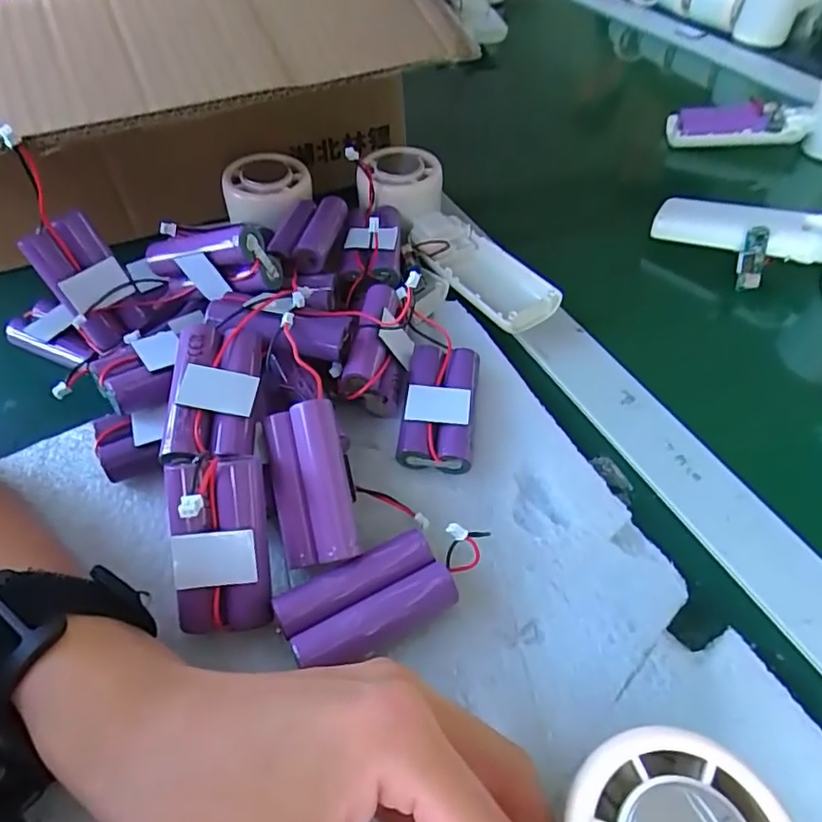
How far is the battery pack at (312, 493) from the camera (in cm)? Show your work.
Endpoints: (295, 404), (326, 565)
Actual span ≈ 6.8 cm
Span in the image = √((326 - 295)² + (565 - 404)²) = 164 px
Focal length ≈ 580 px
Depth = focal length · actual span / span in the image = 580 · 6.8 / 164 = 24.0 cm
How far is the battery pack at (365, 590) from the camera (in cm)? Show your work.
Endpoints: (289, 644), (446, 566)
Actual span ≈ 7.0 cm
Span in the image = √((446 - 289)² + (644 - 566)²) = 175 px
Depth = focal length · actual span / span in the image = 580 · 7.0 / 175 = 23.2 cm
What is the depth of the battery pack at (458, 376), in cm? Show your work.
Endpoints: (456, 348), (443, 472)
Actual span ≈ 6.3 cm
Span in the image = √((456 - 443)² + (472 - 348)²) = 125 px
Depth = focal length · actual span / span in the image = 580 · 6.3 / 125 = 29.2 cm
